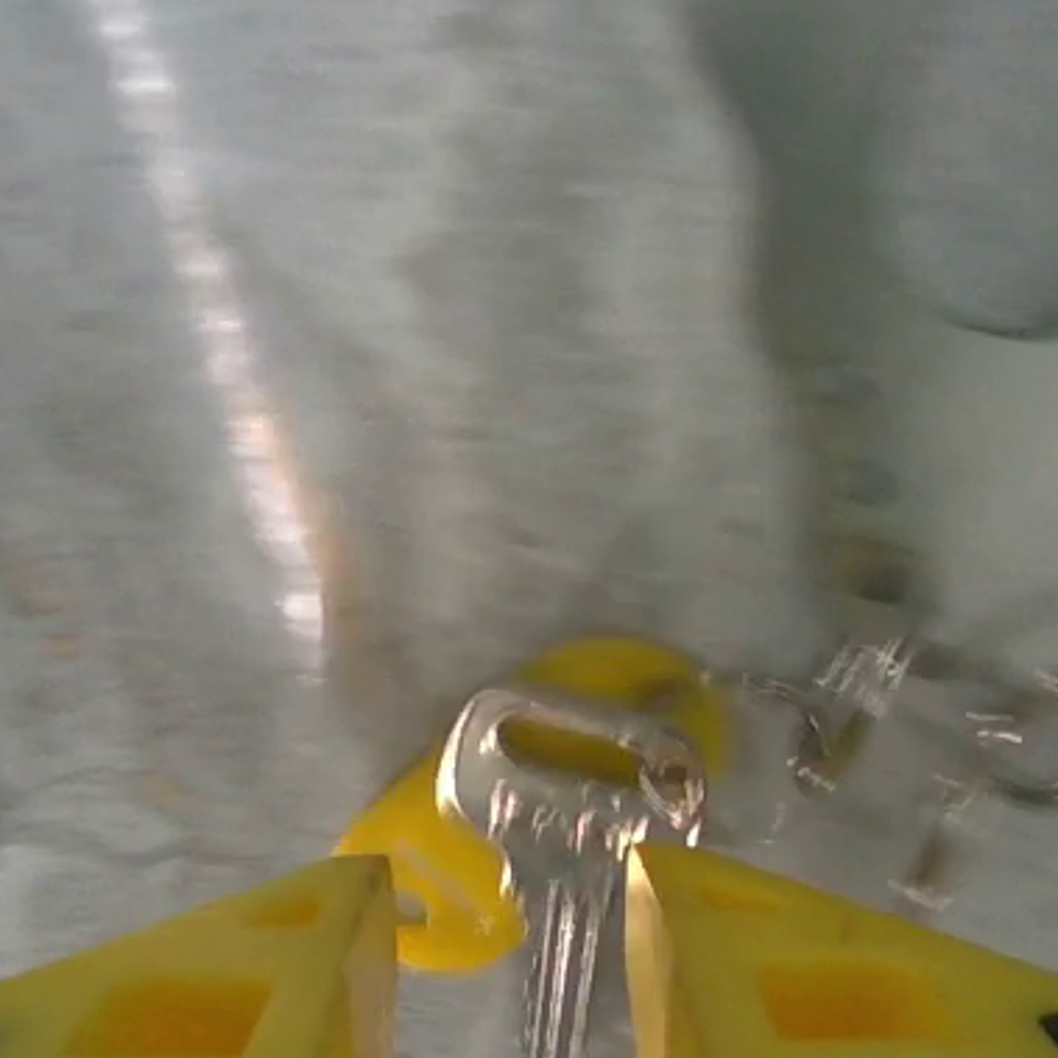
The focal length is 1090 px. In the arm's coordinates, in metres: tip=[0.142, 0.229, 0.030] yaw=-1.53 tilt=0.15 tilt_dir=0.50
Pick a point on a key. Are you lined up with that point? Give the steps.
Key: at (568, 903)
Spot straight below the gripper: (522, 795)
Offset right in the picture ≈ 0.004 m
Offset up in the picture ≈ -0.014 m
Picture right, in the arm's axes = (cos(yaw), sin(yaw)) = (cos(-1.53), sin(-1.53)) = (0.041, -0.999)
Picture up, in the arm's axes = (-sin(yaw), cos(yaw)) = (0.999, 0.041)
Move = offset right × picture right + offset up × picture up = 0.004 × (0.041, -0.999) + (-0.014) × (0.999, 0.041) = (-0.014, -0.005) m
Target = tip + move = (0.142, 0.229) + (-0.014, -0.005) = (0.128, 0.224) m
Length of the move = √((-0.014)² + (-0.005)²) = 0.015 m
Lined up (within 0.02 m)? 0.015 < 0.02, so yes
